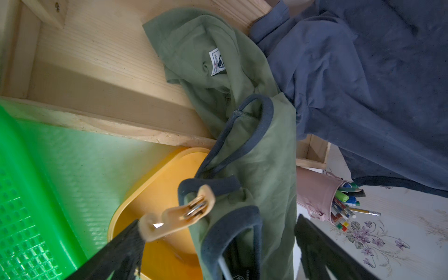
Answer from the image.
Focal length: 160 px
Q1. From the middle of the image, which direction, left or right, should a sideways sweep go so that it reaches the border having never met the green basket located at 53,244?
Options: right | left
A1. right

Q2. If you cut the photo in half but wanted to keep the part of the green basket located at 53,244, which half would you keep, right or left?
Options: left | right
A2. left

